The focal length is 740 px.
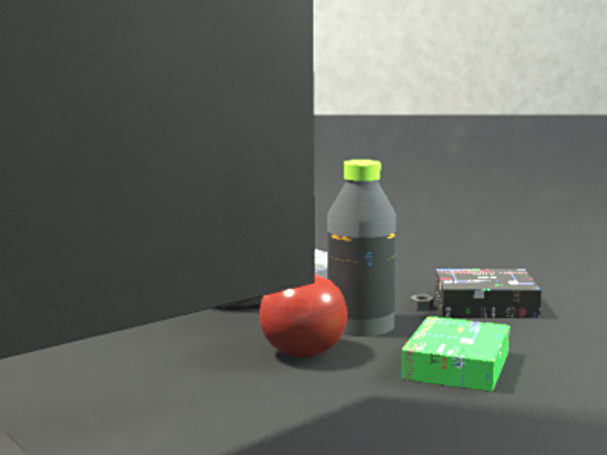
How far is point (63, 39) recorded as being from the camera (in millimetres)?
375

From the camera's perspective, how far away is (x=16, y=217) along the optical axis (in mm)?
375

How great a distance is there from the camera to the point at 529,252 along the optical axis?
2.962 ft

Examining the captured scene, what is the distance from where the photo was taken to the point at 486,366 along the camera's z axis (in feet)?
1.667

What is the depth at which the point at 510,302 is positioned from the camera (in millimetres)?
659

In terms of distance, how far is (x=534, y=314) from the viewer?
65.9cm

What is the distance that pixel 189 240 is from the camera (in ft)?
1.432

